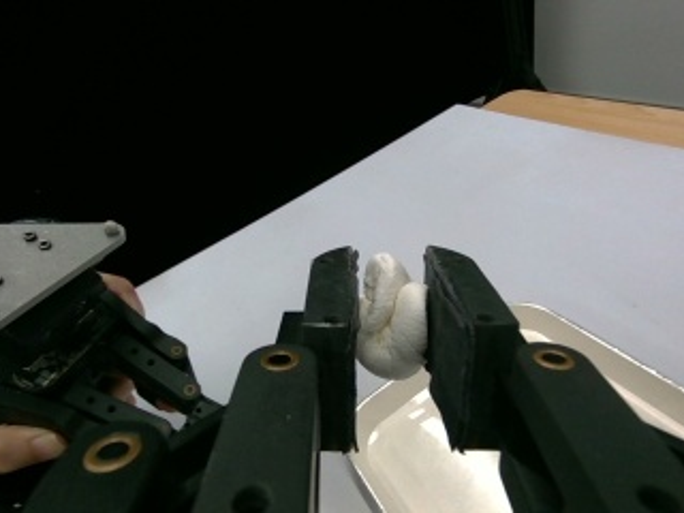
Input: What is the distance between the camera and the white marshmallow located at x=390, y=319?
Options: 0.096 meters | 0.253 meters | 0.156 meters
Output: 0.096 meters
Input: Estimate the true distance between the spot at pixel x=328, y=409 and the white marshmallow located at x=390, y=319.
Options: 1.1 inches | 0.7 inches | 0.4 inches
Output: 1.1 inches
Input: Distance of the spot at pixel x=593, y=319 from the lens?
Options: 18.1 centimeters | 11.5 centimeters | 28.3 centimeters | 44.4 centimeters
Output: 28.3 centimeters
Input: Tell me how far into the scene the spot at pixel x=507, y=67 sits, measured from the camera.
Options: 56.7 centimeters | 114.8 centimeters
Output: 114.8 centimeters
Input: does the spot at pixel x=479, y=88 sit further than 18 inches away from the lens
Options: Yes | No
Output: Yes
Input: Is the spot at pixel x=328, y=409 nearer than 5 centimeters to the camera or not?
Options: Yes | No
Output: No
